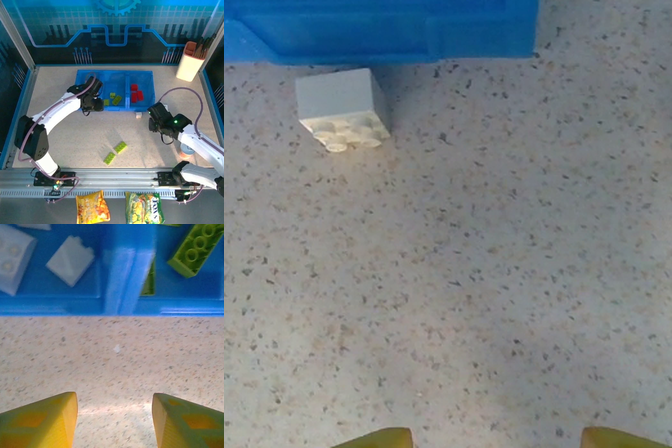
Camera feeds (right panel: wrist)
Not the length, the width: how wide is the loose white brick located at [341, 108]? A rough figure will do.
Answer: Just about 4 cm.
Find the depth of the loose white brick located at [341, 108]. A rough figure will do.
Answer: Estimated at 21 cm.
